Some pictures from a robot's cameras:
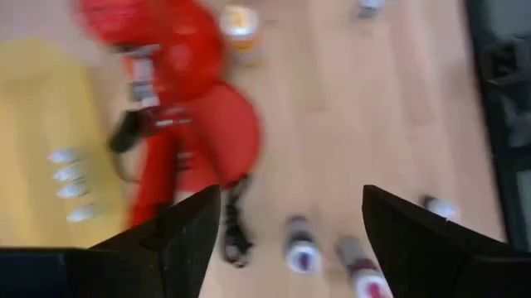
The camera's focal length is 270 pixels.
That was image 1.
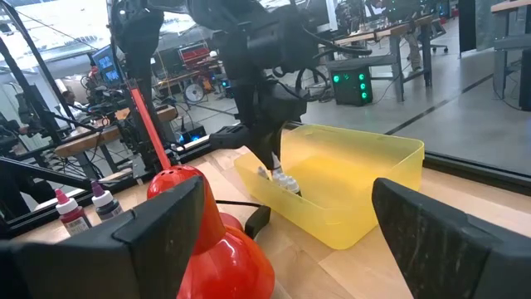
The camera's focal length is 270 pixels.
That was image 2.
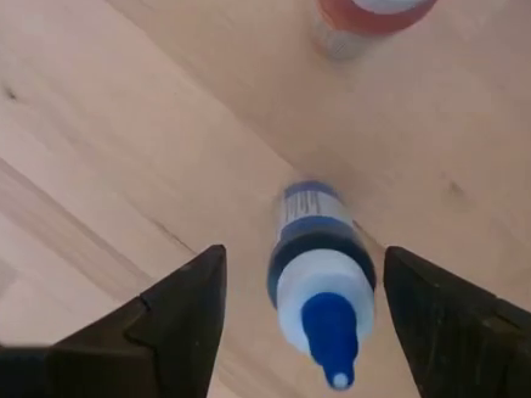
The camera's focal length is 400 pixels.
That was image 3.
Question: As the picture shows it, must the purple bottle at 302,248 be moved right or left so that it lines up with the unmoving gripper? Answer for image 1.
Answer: Left.

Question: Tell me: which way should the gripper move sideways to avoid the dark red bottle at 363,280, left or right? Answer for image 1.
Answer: Left.

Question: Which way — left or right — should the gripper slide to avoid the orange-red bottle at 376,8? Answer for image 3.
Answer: Left.

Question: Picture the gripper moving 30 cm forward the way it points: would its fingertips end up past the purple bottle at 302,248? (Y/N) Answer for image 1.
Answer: Y.

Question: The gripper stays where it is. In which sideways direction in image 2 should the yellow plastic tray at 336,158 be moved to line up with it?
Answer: Left.

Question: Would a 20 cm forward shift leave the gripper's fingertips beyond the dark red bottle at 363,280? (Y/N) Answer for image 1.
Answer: Y.

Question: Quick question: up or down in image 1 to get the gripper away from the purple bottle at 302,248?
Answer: Up.

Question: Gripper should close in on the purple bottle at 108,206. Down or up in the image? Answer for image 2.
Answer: Down.

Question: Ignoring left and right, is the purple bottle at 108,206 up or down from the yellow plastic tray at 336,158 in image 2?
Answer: Down.

